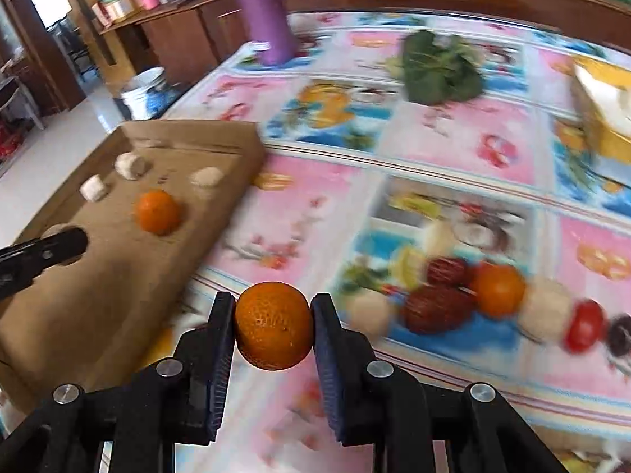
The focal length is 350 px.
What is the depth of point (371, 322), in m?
0.175
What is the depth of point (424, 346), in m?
0.171
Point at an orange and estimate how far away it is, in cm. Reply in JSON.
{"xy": [273, 317], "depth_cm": 10.2}
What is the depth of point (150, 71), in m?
1.898
